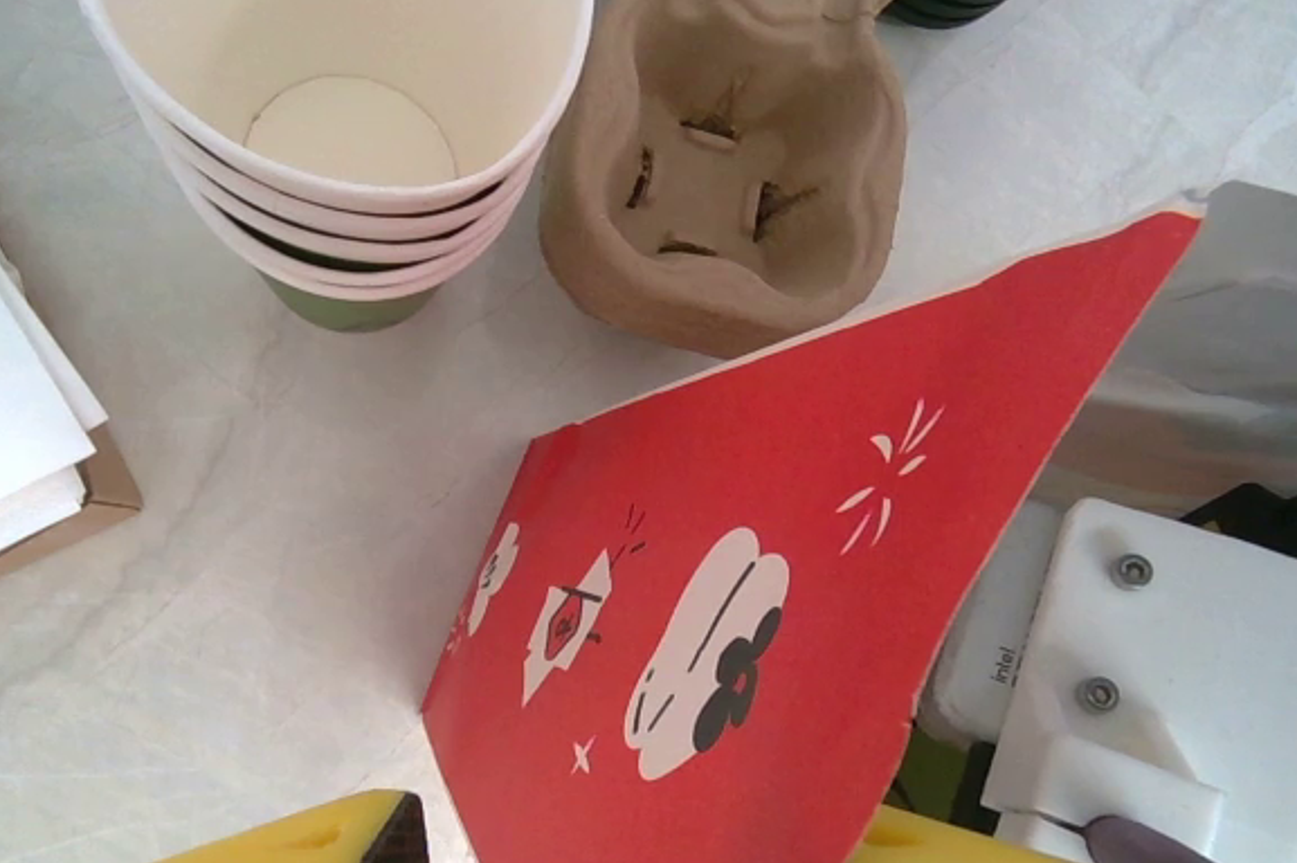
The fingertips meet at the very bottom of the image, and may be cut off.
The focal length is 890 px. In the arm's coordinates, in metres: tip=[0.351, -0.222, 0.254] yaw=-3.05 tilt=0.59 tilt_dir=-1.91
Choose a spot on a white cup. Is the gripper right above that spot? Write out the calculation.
White cup: pixel (360, 84)
Where the gripper would land: (415, 651)
Offset right in the image: about -0.024 m
Offset up in the image: about 0.167 m
Image right, in the arm's axes = (cos(yaw), sin(yaw)) = (cos(-3.05), sin(-3.05)) = (-0.996, -0.091)
Image up, in the arm's axes = (-sin(yaw), cos(yaw)) = (0.091, -0.996)
Move = offset right * image right + offset up * image up = -0.024 * (-0.996, -0.091) + 0.167 * (0.091, -0.996) = (0.039, -0.164) m
Target = tip + move = (0.351, -0.222) + (0.039, -0.164) = (0.390, -0.386) m
Length of the move = sqrt(0.039^2 + (-0.164)^2) = 0.169 m
Lined up (within 0.02 m)? 0.169 >= 0.02, so no
